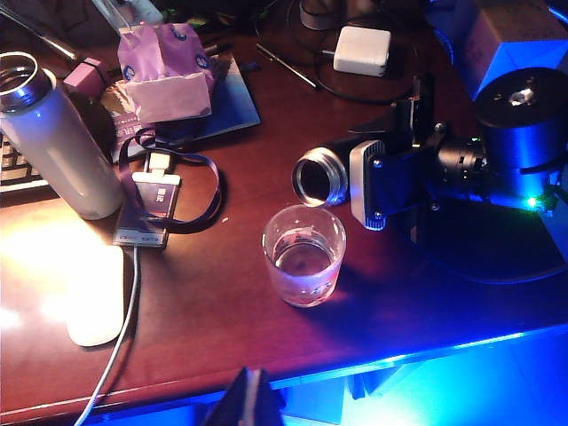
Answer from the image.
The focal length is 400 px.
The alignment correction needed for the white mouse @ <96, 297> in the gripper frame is 8 in left and 8 in down.
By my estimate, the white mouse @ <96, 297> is 17 in from the camera.
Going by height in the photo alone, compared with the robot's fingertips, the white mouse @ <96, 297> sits higher.
